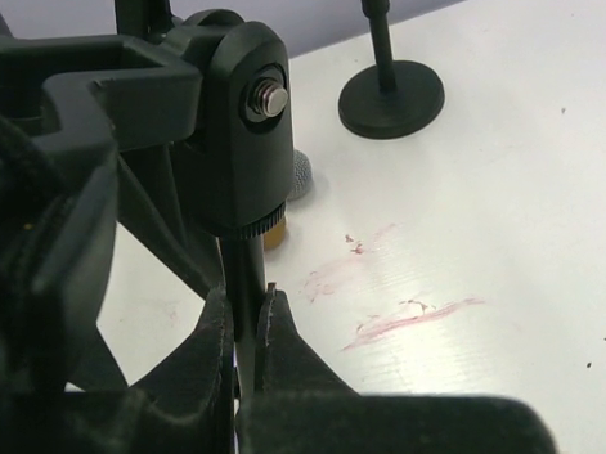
the depth at the spot at (438, 170)?
Answer:
Roughly 47.9 cm.
What is the Euclidean distance between the spot at (295, 102) and the spot at (438, 170)?
Answer:
Approximately 19.8 cm.
Determine the distance from the spot at (327, 245) to the spot at (479, 241).
Answer:
Roughly 12.8 cm in a straight line.
From this vantage point, how far off is the spot at (371, 171)?
Answer:
Roughly 49.8 cm.
If you stretched a string from the spot at (371, 171) straight to the spot at (331, 241), how long would it be?
Answer:
About 8.7 cm, straight-line.
is the spot at (295, 102) nearer to camera compared to the spot at (327, 245)
Answer:
No.
